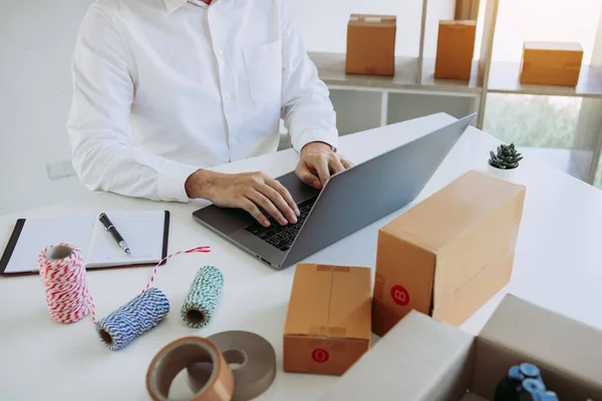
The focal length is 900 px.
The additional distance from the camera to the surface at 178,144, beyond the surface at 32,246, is 354 mm.
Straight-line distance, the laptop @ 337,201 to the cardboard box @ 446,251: 182 mm.
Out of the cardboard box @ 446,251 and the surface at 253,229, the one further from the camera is the surface at 253,229.
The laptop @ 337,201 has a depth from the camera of 1132 mm.
